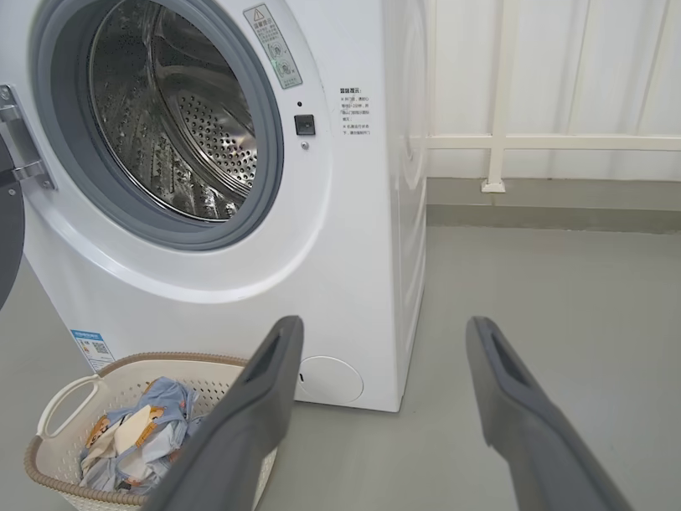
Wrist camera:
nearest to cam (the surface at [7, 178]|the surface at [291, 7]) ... The surface at [291, 7].
